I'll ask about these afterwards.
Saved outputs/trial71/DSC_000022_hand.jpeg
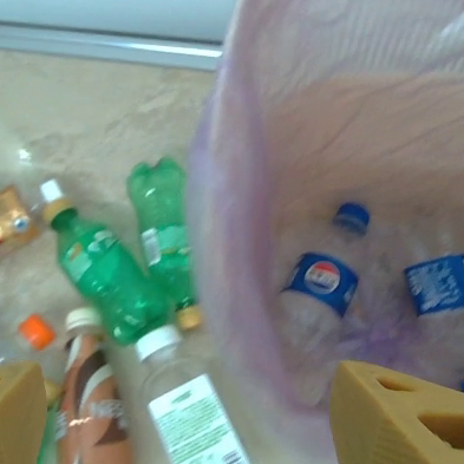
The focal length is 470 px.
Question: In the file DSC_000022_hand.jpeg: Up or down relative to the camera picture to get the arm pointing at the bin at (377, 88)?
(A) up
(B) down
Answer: (A) up

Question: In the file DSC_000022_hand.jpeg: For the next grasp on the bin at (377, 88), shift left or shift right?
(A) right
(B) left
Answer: (A) right

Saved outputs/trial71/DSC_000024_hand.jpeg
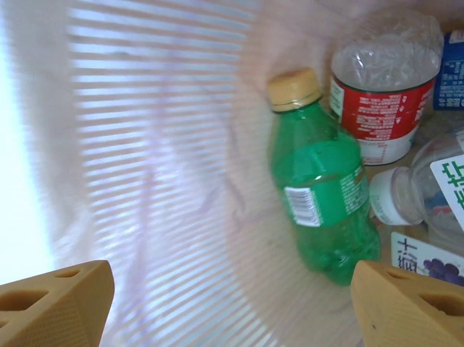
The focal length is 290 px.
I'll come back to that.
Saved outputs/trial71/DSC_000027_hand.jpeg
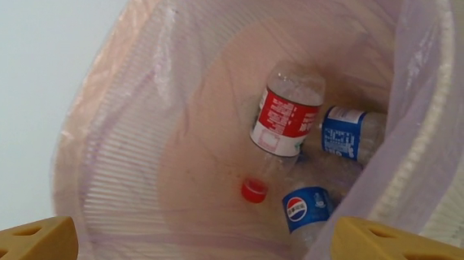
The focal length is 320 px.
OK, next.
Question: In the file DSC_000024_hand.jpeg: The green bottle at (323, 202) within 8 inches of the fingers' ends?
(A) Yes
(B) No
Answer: (A) Yes

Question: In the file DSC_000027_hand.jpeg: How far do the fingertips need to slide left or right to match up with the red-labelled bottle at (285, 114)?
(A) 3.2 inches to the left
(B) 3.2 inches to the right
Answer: (B) 3.2 inches to the right

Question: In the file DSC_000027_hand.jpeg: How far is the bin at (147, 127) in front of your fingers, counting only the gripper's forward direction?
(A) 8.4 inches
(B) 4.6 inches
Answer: (A) 8.4 inches

